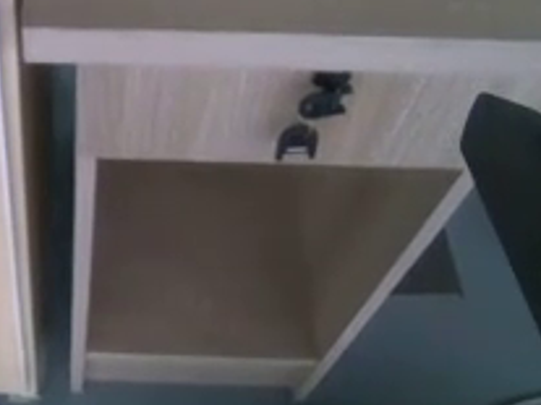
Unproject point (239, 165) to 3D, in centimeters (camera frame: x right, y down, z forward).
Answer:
(-4.2, -4.3, 110.0)

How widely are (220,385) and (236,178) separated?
0.248m

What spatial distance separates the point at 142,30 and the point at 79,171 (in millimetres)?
175

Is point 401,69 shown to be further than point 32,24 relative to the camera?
Yes

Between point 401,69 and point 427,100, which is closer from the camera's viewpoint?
point 401,69

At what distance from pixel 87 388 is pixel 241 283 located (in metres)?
0.225

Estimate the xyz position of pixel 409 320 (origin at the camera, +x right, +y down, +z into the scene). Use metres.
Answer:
(0.162, 0.147, 1.181)

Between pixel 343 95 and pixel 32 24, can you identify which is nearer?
pixel 32 24

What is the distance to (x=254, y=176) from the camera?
109.9cm

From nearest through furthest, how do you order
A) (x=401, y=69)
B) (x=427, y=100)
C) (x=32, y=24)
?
(x=32, y=24), (x=401, y=69), (x=427, y=100)

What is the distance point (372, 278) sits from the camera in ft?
2.734

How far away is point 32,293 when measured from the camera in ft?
2.427

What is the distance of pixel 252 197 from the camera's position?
1083mm

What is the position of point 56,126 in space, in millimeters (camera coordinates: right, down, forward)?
(-159, -56, 641)

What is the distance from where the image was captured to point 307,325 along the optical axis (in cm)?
101.2

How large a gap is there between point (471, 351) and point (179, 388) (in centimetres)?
36.5

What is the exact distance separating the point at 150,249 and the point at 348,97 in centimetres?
53.5

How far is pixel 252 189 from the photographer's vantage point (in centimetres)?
109.1

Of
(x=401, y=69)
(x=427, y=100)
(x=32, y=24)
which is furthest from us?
(x=427, y=100)

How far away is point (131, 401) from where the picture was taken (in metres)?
1.044

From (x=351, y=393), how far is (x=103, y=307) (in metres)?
0.329

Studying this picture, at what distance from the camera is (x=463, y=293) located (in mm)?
1217

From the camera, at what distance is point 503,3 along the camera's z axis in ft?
1.611
